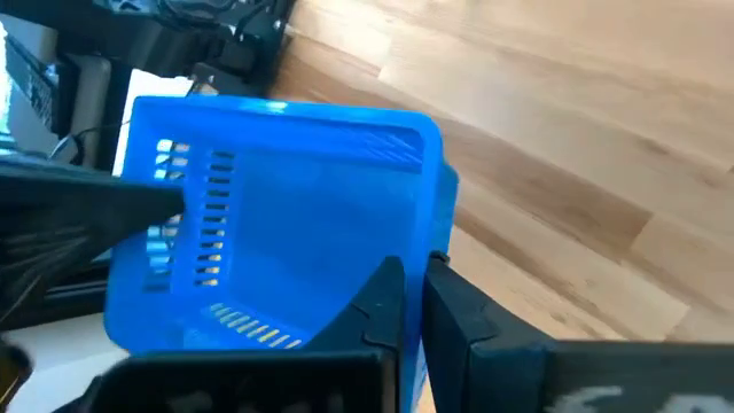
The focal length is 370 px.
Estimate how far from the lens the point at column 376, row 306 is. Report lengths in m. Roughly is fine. Roughly 0.07 m.
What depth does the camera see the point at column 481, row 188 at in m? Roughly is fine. Roughly 0.33 m.
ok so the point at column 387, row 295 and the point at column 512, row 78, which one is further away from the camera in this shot The point at column 512, row 78.
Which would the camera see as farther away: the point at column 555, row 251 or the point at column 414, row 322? The point at column 555, row 251.
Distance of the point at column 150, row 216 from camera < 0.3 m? Yes.
